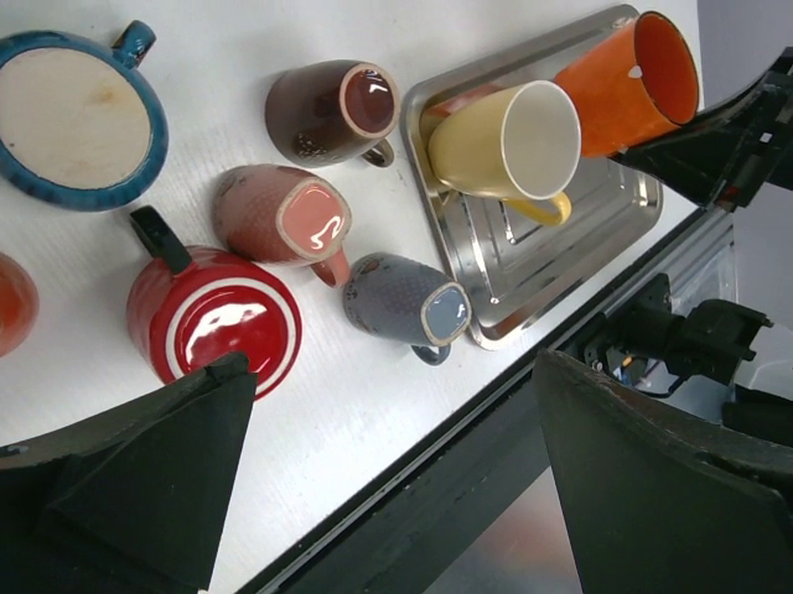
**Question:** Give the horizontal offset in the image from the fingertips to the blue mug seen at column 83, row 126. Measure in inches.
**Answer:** 5.8 inches to the left

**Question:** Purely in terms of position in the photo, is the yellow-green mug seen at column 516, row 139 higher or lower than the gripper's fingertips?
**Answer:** higher

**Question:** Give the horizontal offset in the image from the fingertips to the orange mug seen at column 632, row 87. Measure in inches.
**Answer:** 6.7 inches to the right

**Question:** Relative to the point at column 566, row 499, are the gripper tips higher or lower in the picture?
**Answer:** higher

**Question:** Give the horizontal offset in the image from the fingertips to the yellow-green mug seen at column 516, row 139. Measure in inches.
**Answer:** 3.6 inches to the right

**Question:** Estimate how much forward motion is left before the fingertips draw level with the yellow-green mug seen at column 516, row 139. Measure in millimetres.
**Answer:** 259 millimetres

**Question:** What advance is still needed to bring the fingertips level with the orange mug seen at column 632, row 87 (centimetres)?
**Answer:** 26.2 centimetres

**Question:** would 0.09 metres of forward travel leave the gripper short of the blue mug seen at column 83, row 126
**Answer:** yes

